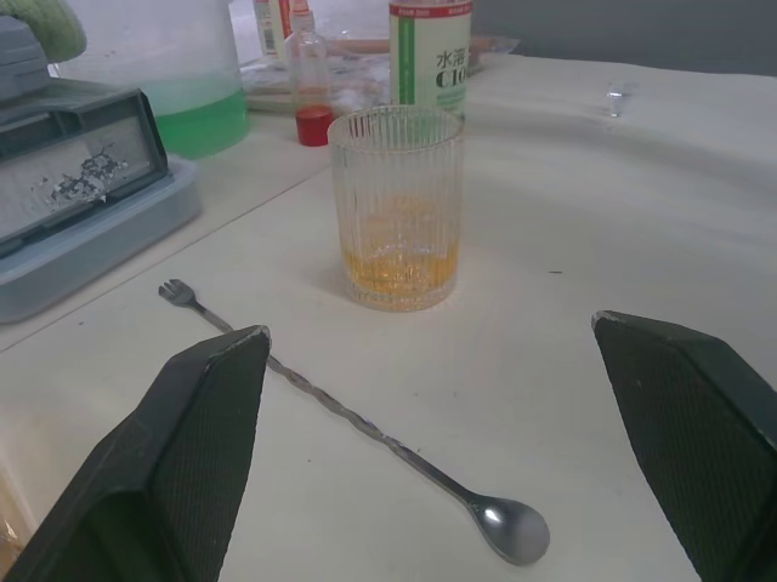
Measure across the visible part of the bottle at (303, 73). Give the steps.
Real size ≈ 3.8 cm
Endpoints: (289, 75), (328, 70)
Size in the image = sqrt((328 - 289)^2 + (75 - 70)^2) = 39 px
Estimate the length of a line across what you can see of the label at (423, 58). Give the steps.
Real size ≈ 6.1 cm
Endpoints: (392, 58), (468, 58)
Size in the image = 468 - 392 = 76 px
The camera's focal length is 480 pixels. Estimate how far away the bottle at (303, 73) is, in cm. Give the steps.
Depth = focal length * real size / size in the image = 480 * 3.8 / 39 = 46.8 cm
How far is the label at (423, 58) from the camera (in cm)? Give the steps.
Depth = focal length * real size / size in the image = 480 * 6.1 / 76 = 38.5 cm
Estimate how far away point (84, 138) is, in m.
0.301
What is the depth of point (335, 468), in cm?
19.2
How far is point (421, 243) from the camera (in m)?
0.249
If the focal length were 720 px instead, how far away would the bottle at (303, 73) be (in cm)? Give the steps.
Depth = focal length * real size / size in the image = 720 * 3.8 / 39 = 70.2 cm
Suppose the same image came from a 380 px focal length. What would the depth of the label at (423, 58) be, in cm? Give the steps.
Depth = focal length * real size / size in the image = 380 * 6.1 / 76 = 30.5 cm
